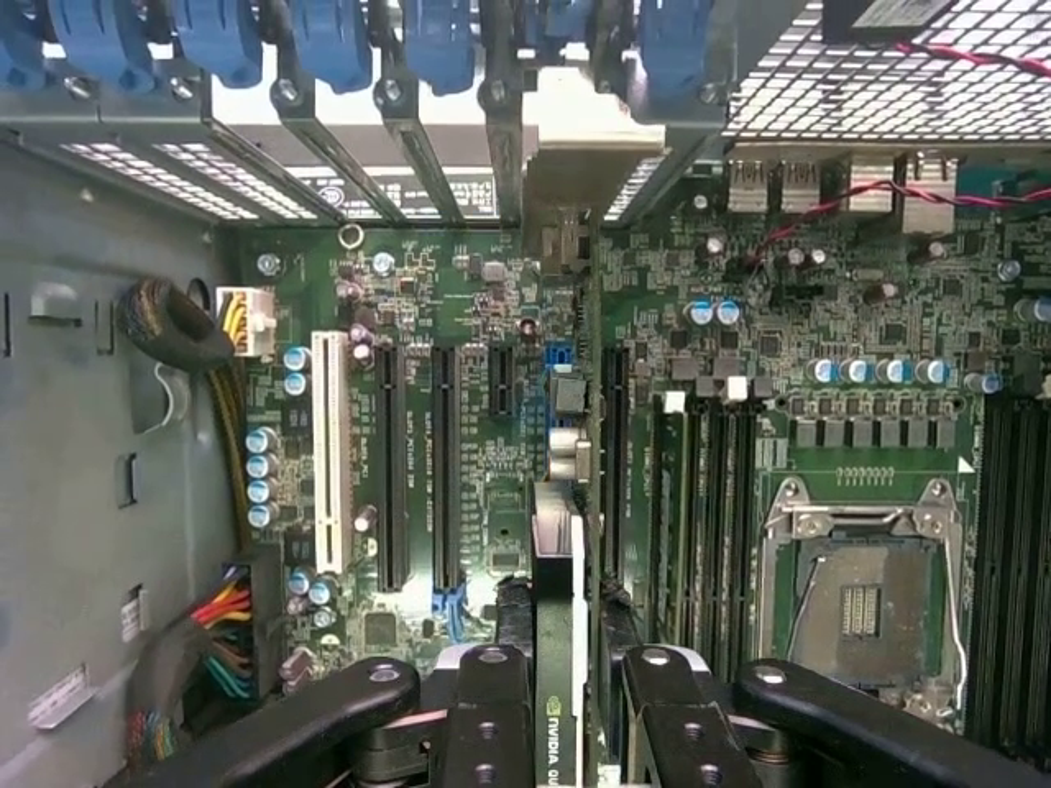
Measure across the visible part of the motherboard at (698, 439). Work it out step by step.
Actual span ≈ 27.5 cm
Edges: (248, 401), (981, 463)
Apparent span = √((981 − 248)² + (463 − 401)²) = 736 px
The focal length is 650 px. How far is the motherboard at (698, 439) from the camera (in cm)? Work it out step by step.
Distance from the camera = focal length × actual span / apparent span = 650 × 27.5 / 736 = 24.3 cm
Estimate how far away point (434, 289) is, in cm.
23.6
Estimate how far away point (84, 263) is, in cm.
16.2
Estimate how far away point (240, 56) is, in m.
0.113
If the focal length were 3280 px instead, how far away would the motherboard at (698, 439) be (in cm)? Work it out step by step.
Distance from the camera = focal length × actual span / apparent span = 3280 × 27.5 / 736 = 122.6 cm
